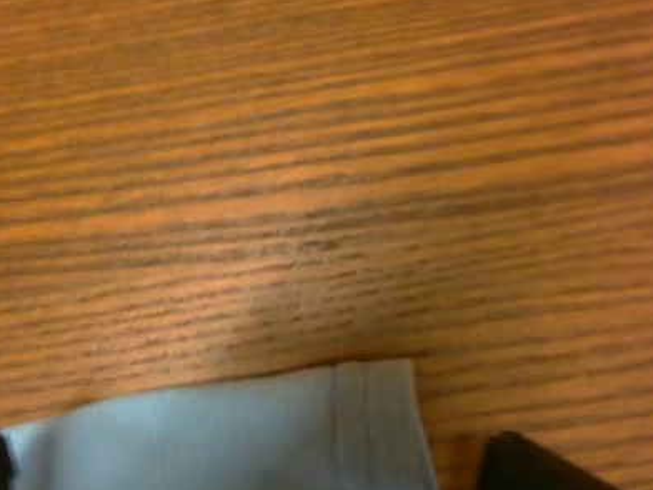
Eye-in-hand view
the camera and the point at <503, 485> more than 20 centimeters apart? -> Nope
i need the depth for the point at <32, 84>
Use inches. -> Roughly 5.0 inches
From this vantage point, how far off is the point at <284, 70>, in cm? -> Roughly 13.1 centimeters
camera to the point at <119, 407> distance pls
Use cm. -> Roughly 11.1 centimeters
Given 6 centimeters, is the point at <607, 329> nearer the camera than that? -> Nope
